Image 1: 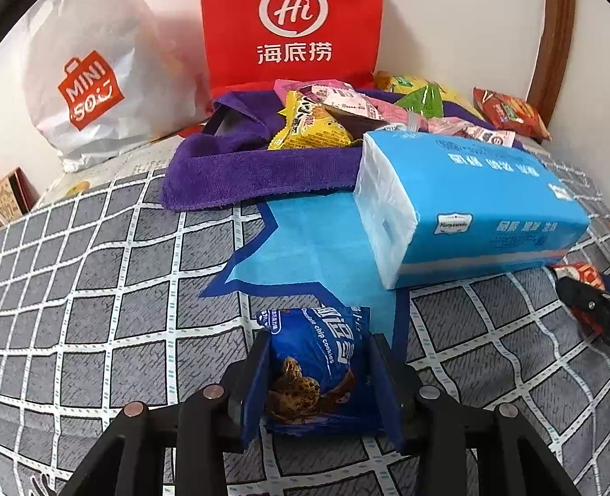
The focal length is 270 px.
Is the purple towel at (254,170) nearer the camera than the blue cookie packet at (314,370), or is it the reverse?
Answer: blue cookie packet
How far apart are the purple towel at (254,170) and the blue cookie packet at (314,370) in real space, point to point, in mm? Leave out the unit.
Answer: 132
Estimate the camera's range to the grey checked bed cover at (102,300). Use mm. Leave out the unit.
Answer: 137
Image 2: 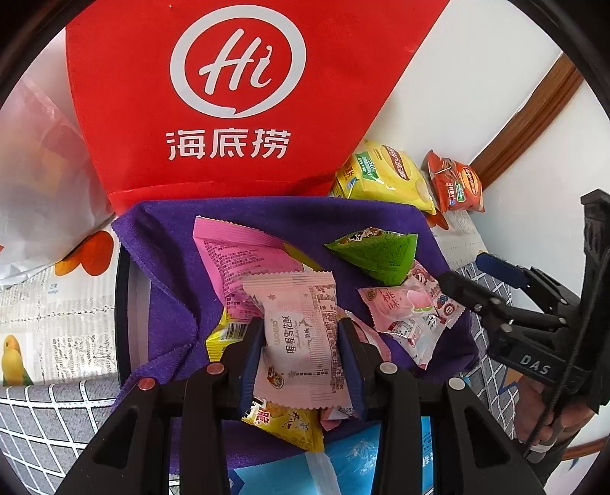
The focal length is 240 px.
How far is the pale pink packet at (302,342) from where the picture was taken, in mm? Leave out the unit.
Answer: 103
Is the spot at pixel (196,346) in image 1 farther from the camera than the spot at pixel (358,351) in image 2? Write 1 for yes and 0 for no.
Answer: 1
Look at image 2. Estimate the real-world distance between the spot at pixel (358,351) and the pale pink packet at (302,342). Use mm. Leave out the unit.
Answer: 27
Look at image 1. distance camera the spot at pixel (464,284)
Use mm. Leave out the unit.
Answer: 144
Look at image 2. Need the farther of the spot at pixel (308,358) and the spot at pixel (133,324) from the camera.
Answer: spot at pixel (133,324)
